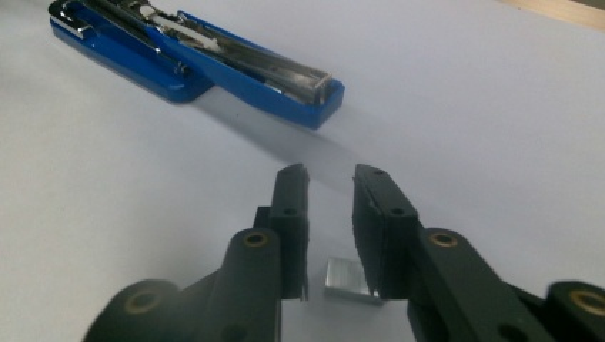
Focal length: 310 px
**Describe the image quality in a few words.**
Slightly soft and a bit grainy

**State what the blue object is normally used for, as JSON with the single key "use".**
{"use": "fastening sheets of paper together with staples"}

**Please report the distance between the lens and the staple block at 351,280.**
Seen from the camera, the staple block at 351,280 lies at a depth of 12 cm.

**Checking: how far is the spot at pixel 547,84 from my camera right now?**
Along the camera's viewing axis, the spot at pixel 547,84 is 20 cm out.

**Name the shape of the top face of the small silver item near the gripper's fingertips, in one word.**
Rectangular

